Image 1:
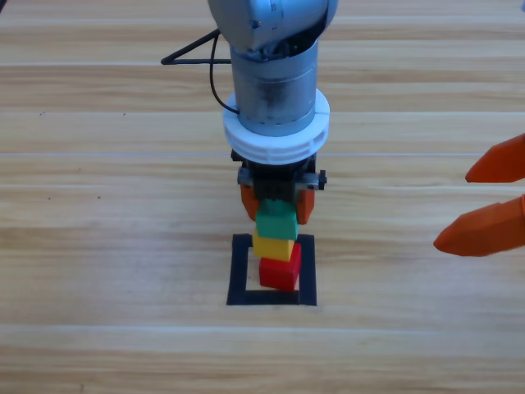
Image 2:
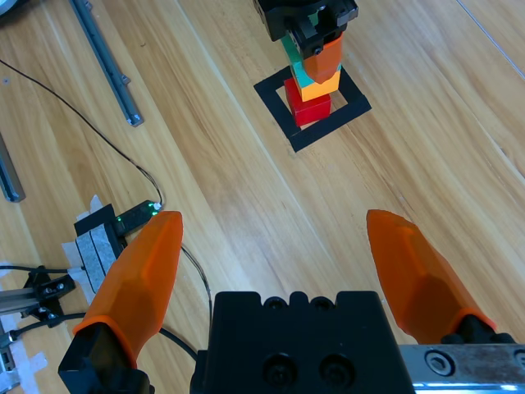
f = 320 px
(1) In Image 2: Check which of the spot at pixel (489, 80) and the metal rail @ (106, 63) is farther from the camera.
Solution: The metal rail @ (106, 63), I'd say.
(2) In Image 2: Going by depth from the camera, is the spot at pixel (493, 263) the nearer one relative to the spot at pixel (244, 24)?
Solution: Yes.
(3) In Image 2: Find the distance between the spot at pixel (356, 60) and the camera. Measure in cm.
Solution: It's about 38.3 cm away.
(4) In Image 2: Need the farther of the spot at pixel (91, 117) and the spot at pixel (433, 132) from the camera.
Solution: Probably the spot at pixel (91, 117).
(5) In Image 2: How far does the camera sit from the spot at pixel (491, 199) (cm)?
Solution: 33.7 cm.
